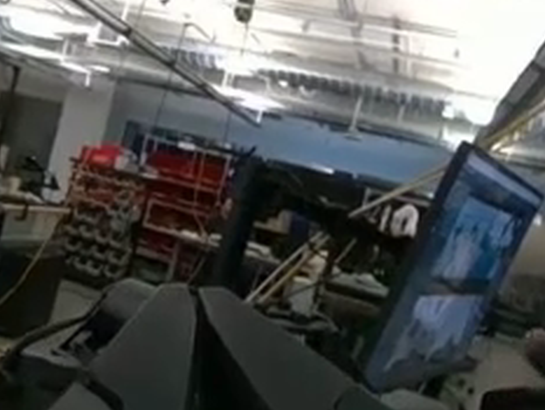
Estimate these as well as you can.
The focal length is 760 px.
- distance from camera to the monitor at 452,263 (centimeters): 137.5
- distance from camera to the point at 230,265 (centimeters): 155.5
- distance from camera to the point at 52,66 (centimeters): 557.0
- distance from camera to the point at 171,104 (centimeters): 569.6
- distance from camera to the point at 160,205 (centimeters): 502.5
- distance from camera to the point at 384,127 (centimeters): 576.8
